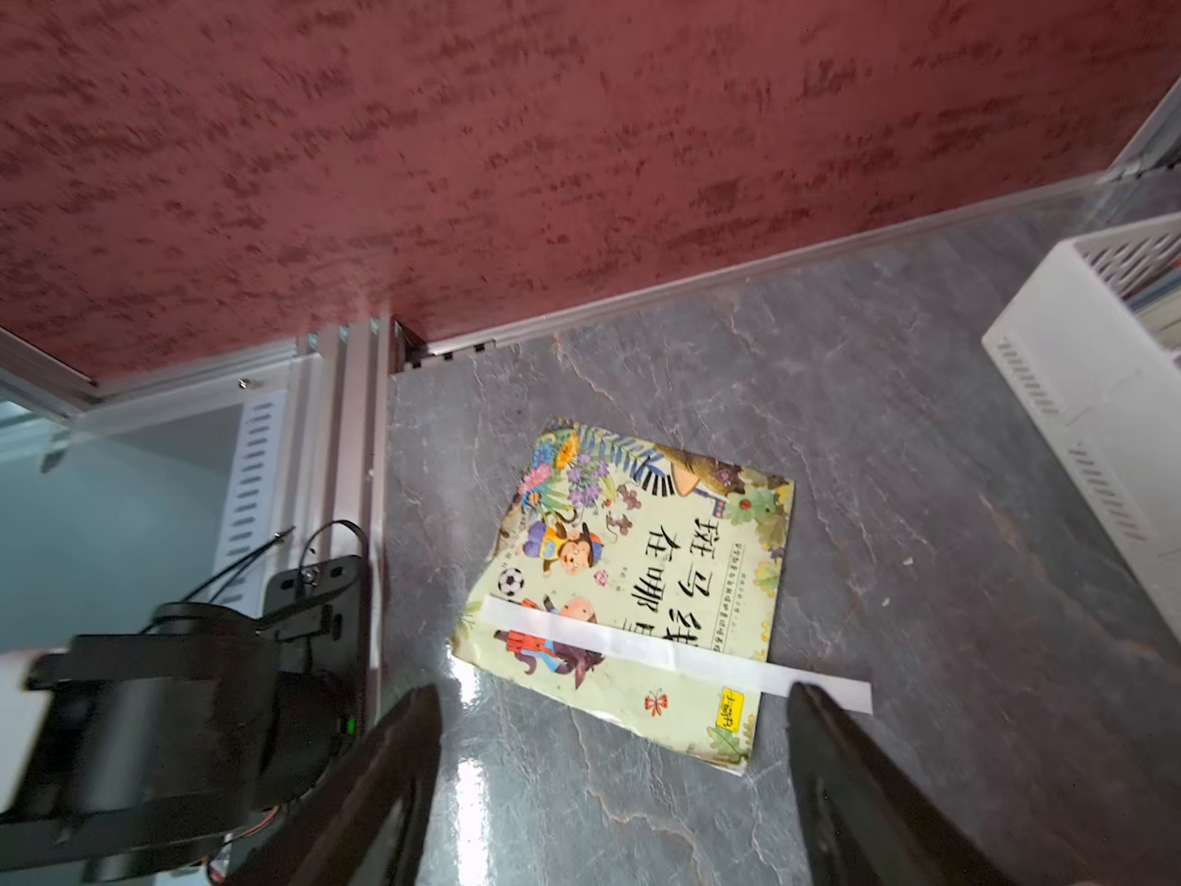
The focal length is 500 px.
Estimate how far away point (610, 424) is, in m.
0.375
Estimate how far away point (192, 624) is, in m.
0.210
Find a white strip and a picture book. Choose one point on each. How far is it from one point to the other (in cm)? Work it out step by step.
White strip: at (673, 651), depth ≈ 29.3 cm
Picture book: at (641, 582), depth ≈ 31.6 cm
Gap across the image ≈ 3.6 cm
Depth gap = 31.6 - 29.3 = 2.3 cm
Distance = √(gap across the image² + depth gap²) = √(3.6² + 2.3²) = 4.3 cm
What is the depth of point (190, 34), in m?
0.272
